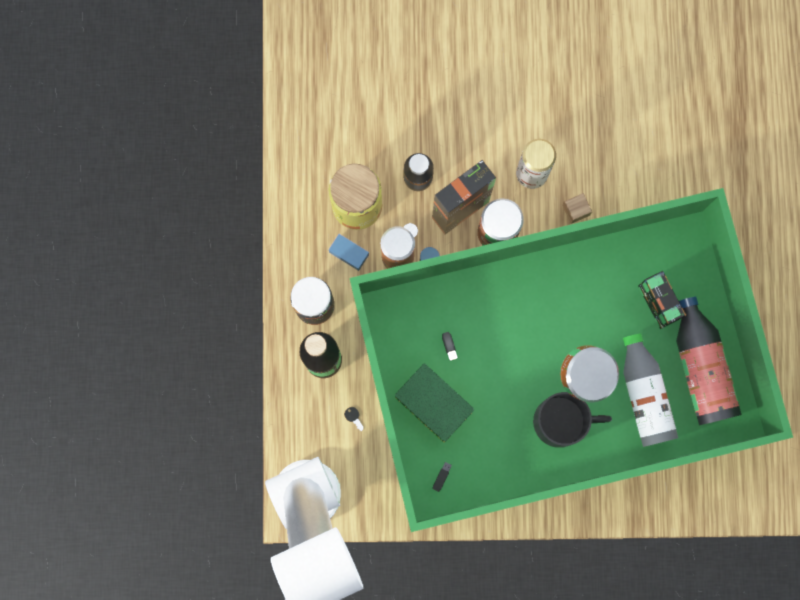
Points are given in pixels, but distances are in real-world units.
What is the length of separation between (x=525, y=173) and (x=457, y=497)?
527mm

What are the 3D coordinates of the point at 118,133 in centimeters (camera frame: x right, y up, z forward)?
(-63.2, 37.4, 328.7)

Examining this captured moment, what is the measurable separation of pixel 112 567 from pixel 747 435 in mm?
1472

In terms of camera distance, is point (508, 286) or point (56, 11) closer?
point (508, 286)

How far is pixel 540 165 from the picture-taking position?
2274mm

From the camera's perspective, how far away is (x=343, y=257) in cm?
236.2

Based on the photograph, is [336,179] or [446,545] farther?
[446,545]

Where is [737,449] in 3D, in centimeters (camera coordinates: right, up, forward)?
(51.4, -22.7, 222.9)

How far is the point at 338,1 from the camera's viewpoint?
2.450 m

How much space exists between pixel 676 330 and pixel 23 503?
5.080 feet

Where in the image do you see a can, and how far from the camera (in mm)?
(397, 247), 2257 mm

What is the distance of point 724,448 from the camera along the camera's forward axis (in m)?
2.229

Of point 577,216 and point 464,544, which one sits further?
point 464,544

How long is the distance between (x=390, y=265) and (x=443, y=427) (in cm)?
27.0

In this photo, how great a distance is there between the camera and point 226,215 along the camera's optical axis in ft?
10.700

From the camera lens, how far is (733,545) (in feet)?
10.375

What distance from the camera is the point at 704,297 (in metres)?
2.378

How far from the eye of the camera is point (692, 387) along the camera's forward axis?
7.583 ft
